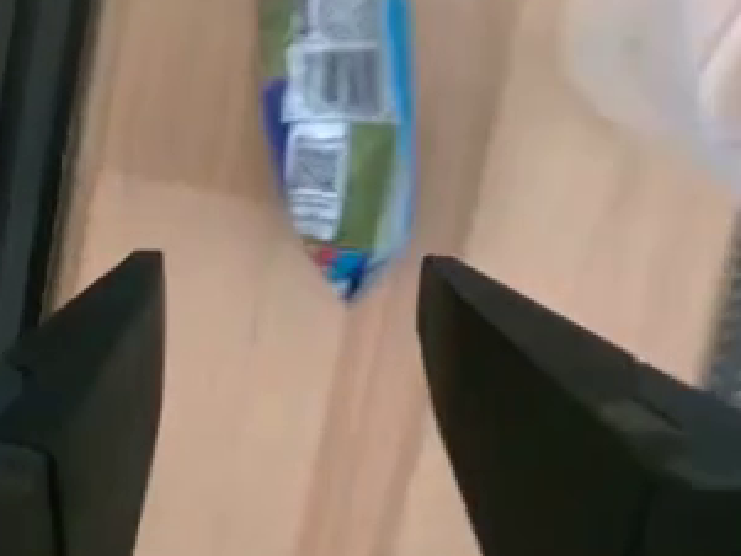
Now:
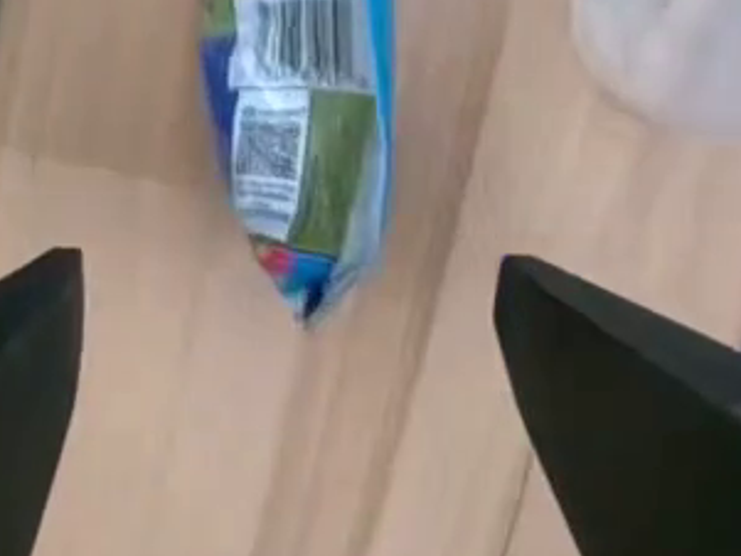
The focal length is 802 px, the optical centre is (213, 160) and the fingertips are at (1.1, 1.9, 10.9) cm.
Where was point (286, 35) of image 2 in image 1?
[328, 79]
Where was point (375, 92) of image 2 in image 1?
[398, 123]
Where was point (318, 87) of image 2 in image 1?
[354, 119]
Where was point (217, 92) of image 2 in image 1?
[274, 122]
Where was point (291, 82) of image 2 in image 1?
[332, 116]
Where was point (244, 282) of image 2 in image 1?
[297, 274]
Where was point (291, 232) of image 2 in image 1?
[335, 233]
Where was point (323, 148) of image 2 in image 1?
[358, 167]
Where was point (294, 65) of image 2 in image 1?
[334, 102]
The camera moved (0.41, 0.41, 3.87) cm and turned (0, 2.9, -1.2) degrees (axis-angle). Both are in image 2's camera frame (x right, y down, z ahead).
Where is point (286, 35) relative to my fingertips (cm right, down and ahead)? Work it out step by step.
In image 1: (328, 79)
Lens distortion: small
With the camera's turn undone = (328, 79) rotated by (0, -2.9, 1.2) degrees = (288, 81)
Shift in y = 81 − 35 = 46 px
Pixels from centre = 81 − 160 = -79 px
Depth = (focal length × move down − pixels from centre × move ahead) / shift = (802 × 0.41 − (-79) × 3.87) / 46 = (328.82 − (-305.73)) / 46 = 634.55 / 46 = 13.8 cm
Right of the camera = (x − centre x) × depth / focal length = (286 − 213) × 13.8 / 802 = 1.3 cm
Down from the camera = (y − centre y) × depth / focal length = (35 − 160) × 13.8 / 802 = -2.2 cm
Offset = (right, down, depth) − fingertips = (1.3, -2.2, 13.8) − (1.1, 1.9, 10.9) = (0.2, -4.1, 2.9) cm
Is that point where the fingertips would close? no
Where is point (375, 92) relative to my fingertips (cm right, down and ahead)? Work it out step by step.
In image 1: (398, 123)
Lens distortion: small
With the camera's turn undone = (398, 123) rotated by (0, -2.9, 1.2) degrees = (356, 127)
Shift in y = 127 − 92 = 35 px
Pixels from centre = 127 − 160 = -33 px
Depth = (focal length × move down − pixels from centre × move ahead) / shift = (802 × 0.41 − (-33) × 3.87) / 35 = (328.82 − (-127.71)) / 35 = 456.53 / 35 = 13.0 cm
Right of the camera = (x − centre x) × depth / focal length = (375 − 213) × 13.0 / 802 = 2.6 cm
Down from the camera = (y − centre y) × depth / focal length = (92 − 160) × 13.0 / 802 = -1.1 cm
Offset = (right, down, depth) − fingertips = (2.6, -1.1, 13.0) − (1.1, 1.9, 10.9) = (1.5, -3.0, 2.1) cm
Is that point where the fingertips would close? no
